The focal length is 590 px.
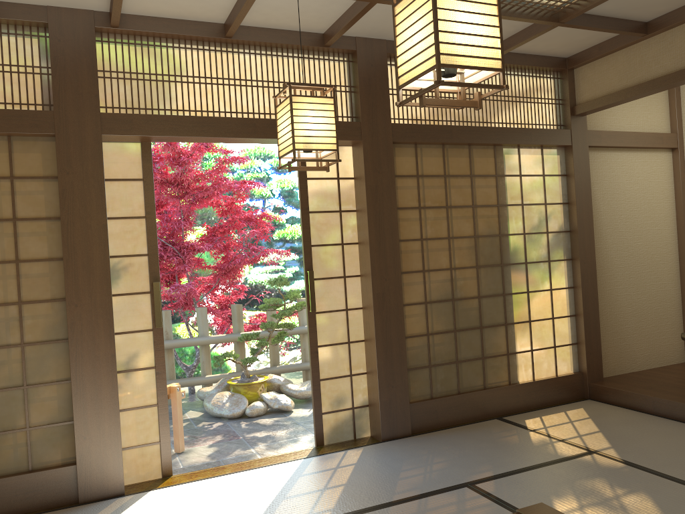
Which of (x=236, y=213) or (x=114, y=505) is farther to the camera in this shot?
(x=236, y=213)

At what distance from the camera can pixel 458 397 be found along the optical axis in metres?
4.71

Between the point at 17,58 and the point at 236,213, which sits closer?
the point at 17,58

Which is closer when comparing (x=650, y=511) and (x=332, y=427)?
(x=650, y=511)

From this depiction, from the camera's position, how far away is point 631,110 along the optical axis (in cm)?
560

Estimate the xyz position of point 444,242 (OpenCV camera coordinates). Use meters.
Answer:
(0.82, -0.12, 4.75)

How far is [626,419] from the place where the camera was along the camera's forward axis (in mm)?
4505

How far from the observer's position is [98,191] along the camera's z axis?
364 cm

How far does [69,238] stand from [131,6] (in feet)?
4.82

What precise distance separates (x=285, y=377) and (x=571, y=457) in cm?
485

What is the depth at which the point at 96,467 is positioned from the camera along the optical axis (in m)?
3.60

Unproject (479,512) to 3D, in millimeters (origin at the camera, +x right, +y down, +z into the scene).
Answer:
(713, 1330, 3091)

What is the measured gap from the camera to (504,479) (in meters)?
3.50

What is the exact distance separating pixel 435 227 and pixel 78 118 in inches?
105

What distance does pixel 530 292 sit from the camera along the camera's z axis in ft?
16.7

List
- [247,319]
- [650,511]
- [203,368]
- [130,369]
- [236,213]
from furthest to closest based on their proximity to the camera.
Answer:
[247,319] > [236,213] > [203,368] > [130,369] > [650,511]

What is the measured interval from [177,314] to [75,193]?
22.0 feet

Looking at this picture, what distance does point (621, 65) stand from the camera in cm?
477

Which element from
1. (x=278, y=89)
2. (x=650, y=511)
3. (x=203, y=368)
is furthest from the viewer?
(x=203, y=368)

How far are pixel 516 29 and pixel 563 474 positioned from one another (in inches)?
123

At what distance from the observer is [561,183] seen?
5.26 metres

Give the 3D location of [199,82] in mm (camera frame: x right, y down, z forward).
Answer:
(-967, -1174, 3997)

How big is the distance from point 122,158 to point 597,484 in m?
3.51
